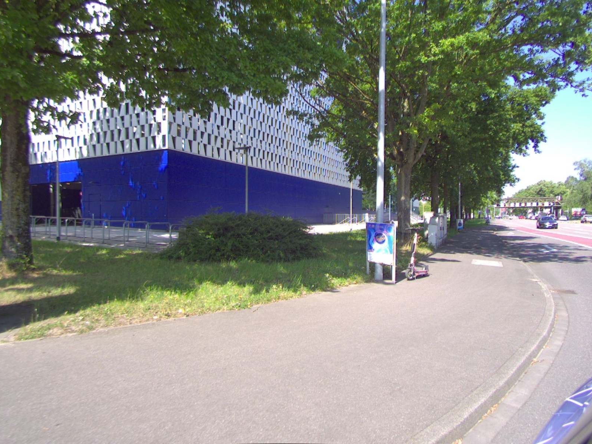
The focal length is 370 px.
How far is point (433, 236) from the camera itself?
57.1 feet

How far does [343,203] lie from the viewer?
49.8 m

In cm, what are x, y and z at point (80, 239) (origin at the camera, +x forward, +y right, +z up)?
(1497, -896, -71)

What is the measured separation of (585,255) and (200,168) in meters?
20.6

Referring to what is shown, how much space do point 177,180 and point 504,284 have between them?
18.7m

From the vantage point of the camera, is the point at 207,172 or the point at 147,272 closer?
the point at 147,272

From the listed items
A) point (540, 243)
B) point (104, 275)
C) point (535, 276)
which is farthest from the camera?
point (540, 243)

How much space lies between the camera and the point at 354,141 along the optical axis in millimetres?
15129

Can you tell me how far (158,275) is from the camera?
298 inches

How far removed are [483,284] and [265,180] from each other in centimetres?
2497

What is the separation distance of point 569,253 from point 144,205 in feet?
72.1

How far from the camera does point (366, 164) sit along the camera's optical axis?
22122 millimetres

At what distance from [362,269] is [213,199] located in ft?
60.1

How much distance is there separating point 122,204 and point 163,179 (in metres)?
3.86

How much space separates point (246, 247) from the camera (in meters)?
10.5

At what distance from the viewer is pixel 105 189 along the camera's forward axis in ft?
78.7

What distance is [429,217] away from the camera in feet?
64.7

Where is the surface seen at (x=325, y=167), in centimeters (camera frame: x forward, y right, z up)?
(4387, 351, 630)

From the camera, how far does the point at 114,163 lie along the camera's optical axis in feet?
77.4

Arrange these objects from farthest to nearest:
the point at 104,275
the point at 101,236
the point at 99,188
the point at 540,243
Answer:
the point at 99,188, the point at 540,243, the point at 101,236, the point at 104,275

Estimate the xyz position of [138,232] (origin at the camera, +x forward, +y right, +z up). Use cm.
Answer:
(2006, -875, -57)

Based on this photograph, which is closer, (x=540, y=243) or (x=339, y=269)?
(x=339, y=269)

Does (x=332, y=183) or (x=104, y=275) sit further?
(x=332, y=183)
